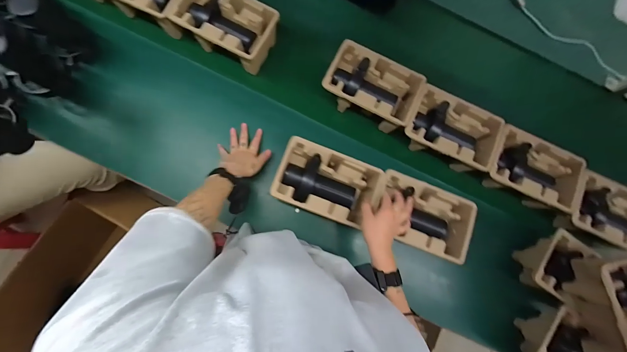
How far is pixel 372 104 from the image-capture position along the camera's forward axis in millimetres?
628

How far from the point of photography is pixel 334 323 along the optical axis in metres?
0.239

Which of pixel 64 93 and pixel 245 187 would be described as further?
pixel 64 93

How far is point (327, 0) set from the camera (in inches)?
31.78

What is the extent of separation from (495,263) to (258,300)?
29.87 inches

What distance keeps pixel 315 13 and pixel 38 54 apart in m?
0.708

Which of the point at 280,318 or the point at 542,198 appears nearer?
the point at 280,318

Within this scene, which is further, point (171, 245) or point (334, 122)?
point (334, 122)

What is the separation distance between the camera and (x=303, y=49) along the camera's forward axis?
34.08 inches

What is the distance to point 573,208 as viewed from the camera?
2.086 feet

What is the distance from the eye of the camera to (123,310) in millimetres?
186

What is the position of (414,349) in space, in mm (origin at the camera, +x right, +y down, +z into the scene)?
(102, 175, 271)

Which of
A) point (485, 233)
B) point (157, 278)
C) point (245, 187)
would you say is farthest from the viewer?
point (485, 233)

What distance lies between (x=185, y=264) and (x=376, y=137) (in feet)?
2.011

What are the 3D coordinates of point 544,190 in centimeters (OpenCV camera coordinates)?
(55.3, 3.5, 64.2)

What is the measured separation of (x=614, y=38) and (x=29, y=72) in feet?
4.787

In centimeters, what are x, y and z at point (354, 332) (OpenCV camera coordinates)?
(3.8, 14.5, 24.8)

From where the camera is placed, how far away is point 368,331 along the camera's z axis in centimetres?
26.3

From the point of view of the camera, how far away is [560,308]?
2.007ft

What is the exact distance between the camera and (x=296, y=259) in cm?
31.5

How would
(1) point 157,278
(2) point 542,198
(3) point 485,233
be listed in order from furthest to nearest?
1. (3) point 485,233
2. (2) point 542,198
3. (1) point 157,278

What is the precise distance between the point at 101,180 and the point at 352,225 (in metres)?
0.866

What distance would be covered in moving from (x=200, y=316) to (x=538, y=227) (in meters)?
0.775
